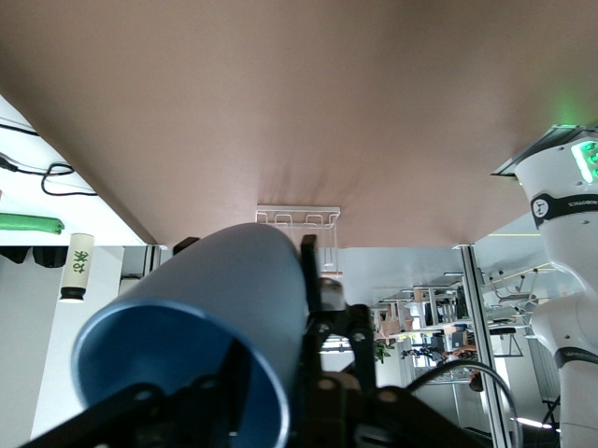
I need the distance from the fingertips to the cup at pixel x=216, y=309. approximately 5.4 centimeters
